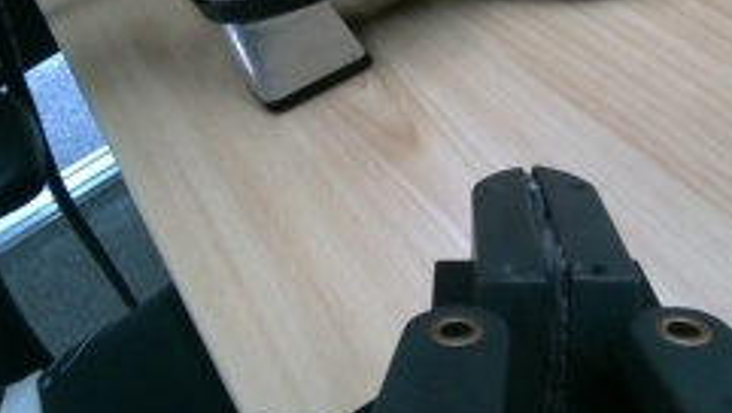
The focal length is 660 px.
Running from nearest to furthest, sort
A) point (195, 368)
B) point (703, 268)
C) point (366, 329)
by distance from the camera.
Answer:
point (703, 268) < point (366, 329) < point (195, 368)

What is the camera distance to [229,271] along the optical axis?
24.1 cm

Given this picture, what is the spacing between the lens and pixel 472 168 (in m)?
0.236

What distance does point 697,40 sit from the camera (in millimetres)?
239

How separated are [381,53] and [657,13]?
117 millimetres

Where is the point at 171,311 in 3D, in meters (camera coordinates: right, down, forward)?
(-0.087, 0.047, 0.321)

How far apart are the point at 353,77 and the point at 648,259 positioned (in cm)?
14.5

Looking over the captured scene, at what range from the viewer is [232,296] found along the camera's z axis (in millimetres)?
235

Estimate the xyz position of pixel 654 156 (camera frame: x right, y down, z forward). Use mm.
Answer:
(100, -17, 216)

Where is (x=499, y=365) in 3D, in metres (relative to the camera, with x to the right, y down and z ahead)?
(0.013, 0.016, 0.064)

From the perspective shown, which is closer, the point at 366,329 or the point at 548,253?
the point at 548,253

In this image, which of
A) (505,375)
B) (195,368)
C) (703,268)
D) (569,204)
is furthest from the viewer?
(195,368)

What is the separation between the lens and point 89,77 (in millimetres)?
332

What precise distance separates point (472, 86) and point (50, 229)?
1.094 m

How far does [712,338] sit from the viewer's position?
0.065 m

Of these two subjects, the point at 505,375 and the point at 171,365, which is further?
the point at 171,365

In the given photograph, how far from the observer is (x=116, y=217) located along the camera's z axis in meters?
1.170

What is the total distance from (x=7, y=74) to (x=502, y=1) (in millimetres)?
285

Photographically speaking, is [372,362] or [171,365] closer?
[372,362]

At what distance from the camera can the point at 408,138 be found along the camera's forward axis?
9.96 inches

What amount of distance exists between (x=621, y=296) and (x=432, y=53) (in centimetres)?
21.6

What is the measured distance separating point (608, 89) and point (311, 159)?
0.117m

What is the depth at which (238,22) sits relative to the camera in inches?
9.78
